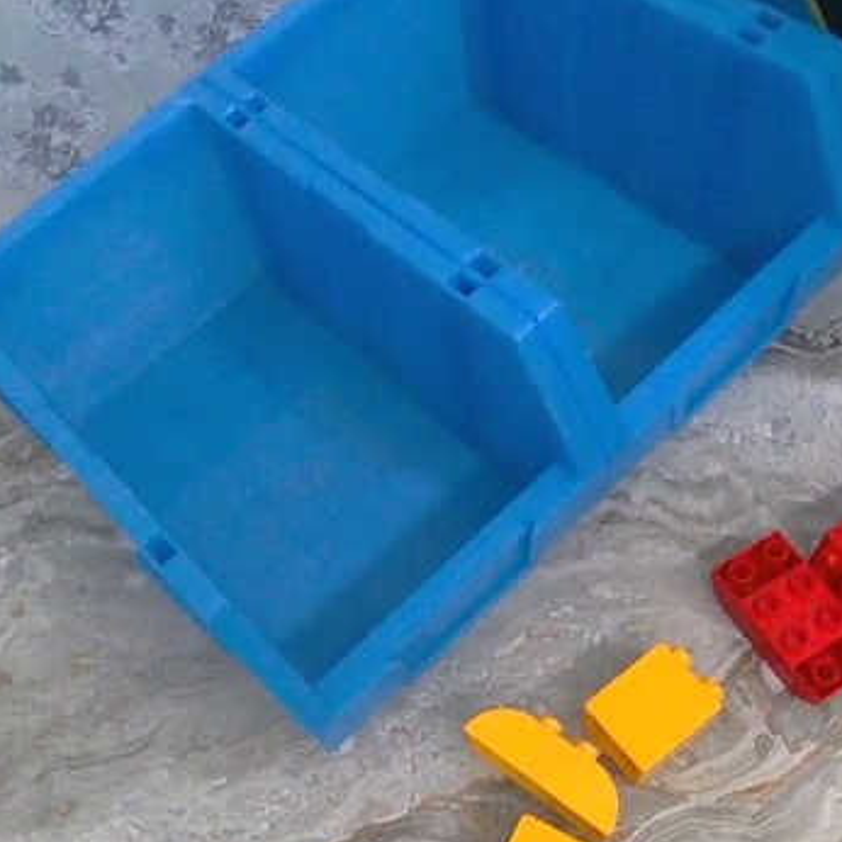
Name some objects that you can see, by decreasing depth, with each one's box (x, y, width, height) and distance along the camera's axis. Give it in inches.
- yellow toy block: [584, 645, 139, 139]; 13.7 in
- yellow toy block: [465, 708, 156, 132]; 13.5 in

